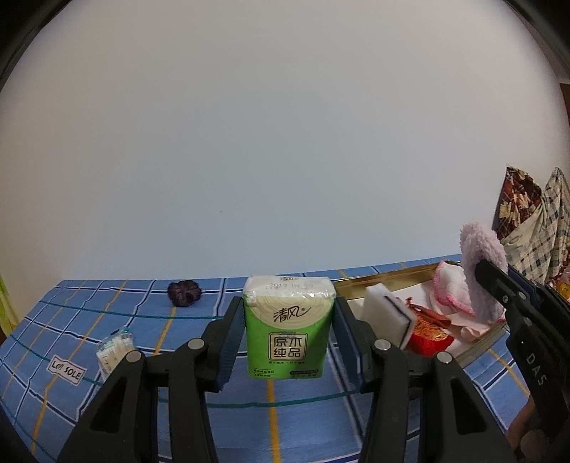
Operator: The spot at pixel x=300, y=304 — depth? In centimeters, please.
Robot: Looks like 10 centimeters.
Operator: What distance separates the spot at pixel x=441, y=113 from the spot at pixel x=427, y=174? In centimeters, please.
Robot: 16 centimeters or so.
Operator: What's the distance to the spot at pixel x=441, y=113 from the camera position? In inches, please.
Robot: Roughly 14 inches from the viewpoint.
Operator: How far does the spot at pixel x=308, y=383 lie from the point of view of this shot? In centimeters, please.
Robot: 21 centimeters or so.
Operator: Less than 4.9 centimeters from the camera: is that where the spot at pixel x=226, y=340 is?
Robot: nope
